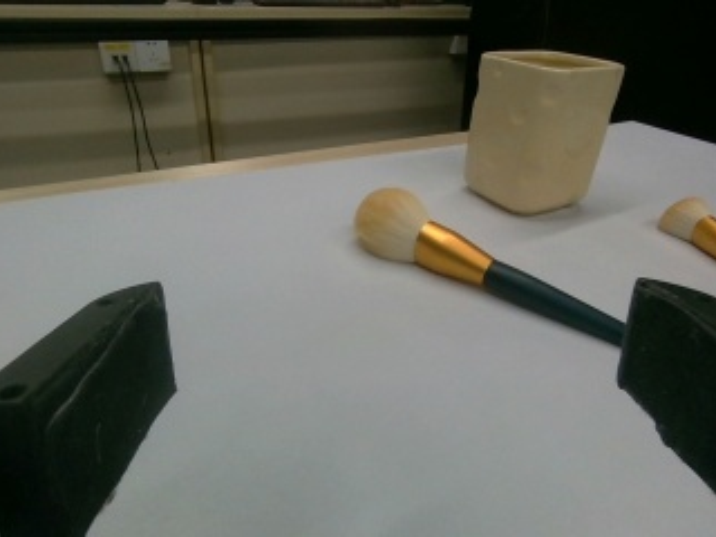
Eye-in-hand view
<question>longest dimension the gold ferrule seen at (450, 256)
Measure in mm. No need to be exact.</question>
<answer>45</answer>
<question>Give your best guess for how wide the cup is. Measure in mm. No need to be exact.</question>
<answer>95</answer>
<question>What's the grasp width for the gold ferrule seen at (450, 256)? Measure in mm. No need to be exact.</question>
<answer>24</answer>
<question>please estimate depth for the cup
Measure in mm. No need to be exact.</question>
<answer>325</answer>
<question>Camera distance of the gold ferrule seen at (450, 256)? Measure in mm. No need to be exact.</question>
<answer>285</answer>
